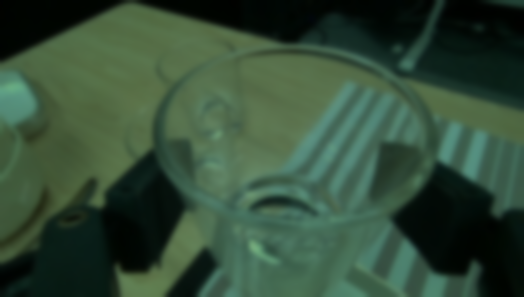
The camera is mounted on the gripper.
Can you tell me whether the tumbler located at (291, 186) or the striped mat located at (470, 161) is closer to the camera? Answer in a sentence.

The closer one is the tumbler.

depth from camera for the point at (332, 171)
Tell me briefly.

Approximately 11.1 cm.

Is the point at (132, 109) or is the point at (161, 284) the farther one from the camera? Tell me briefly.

The point at (132, 109).

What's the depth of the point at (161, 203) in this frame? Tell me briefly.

Depth: 7.3 cm.

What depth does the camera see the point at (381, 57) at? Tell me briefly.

142.5 cm, roughly.

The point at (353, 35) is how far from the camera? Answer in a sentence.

I'd estimate 158.5 cm.

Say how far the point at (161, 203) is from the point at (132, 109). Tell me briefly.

approx 30.3 cm

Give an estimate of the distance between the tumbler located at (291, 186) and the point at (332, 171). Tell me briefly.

Best guess: 2.2 cm.

